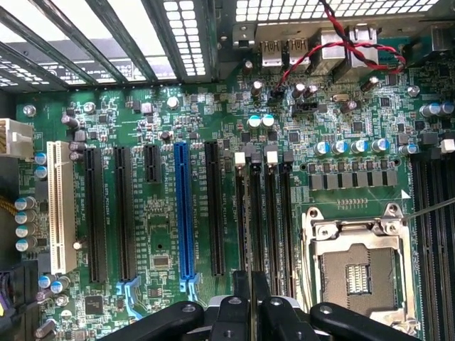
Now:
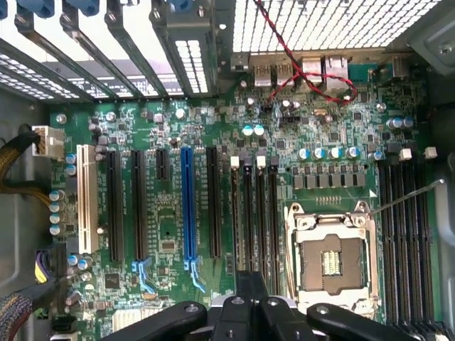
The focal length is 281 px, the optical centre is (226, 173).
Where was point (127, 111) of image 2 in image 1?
[109, 100]
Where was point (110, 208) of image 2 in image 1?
[89, 217]
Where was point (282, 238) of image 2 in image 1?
[298, 250]
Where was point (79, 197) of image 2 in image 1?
[51, 205]
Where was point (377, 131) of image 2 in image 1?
[408, 119]
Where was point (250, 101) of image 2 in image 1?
[257, 85]
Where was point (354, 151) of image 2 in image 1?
[383, 144]
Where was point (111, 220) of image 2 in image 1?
[91, 232]
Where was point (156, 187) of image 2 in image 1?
[146, 191]
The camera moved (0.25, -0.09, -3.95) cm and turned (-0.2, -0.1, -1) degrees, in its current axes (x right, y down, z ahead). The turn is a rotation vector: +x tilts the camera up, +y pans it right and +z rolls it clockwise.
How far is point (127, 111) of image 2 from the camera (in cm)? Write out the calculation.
Same point in image 1: (109, 100)
Lens distortion: small
Corrected for the turn = (109, 100) rotated by (0.2, 0.1, 1) degrees = (111, 97)
Shift in x = 111 - 127 = -16 px
Pixels from centre = 111 - 226 = -115 px
Depth = (focal length × move right - pixels from centre × move ahead) / shift = (281 × 0.25 - (-115) × (-3.95)) / (-16) = (70.25 - 454.25) / (-16) = -384 / (-16) = 24.0 cm
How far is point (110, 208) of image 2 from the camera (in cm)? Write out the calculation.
Same point in image 1: (89, 217)
Lens distortion: small
Corrected for the turn = (89, 217) rotated by (0.2, 0.1, 1) degrees = (89, 214)
Shift in x = 89 - 110 = -21 px
Pixels from centre = 89 - 226 = -137 px
Depth = (focal length × move right - pixels from centre × move ahead) / shift = (281 × 0.25 - (-137) × (-3.95)) / (-21) = (70.25 - 541.15) / (-21) = -470.9 / (-21) = 22.4 cm
